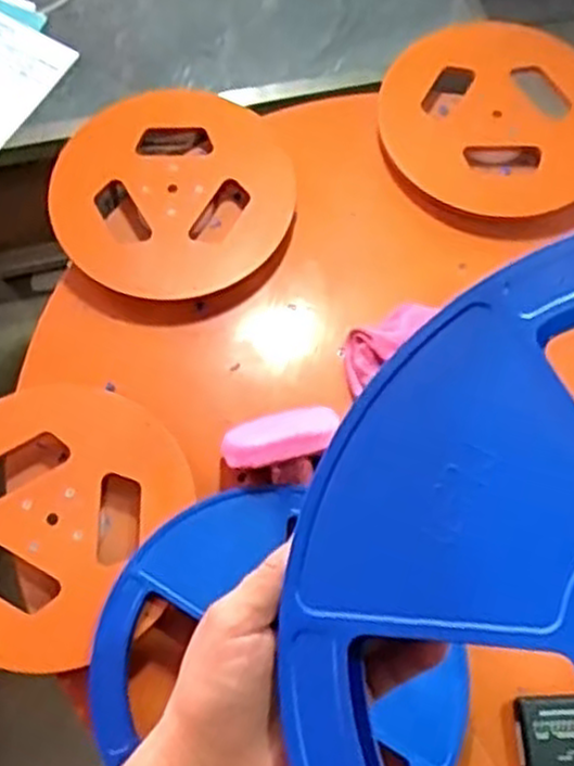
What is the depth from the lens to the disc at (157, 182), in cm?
94.6
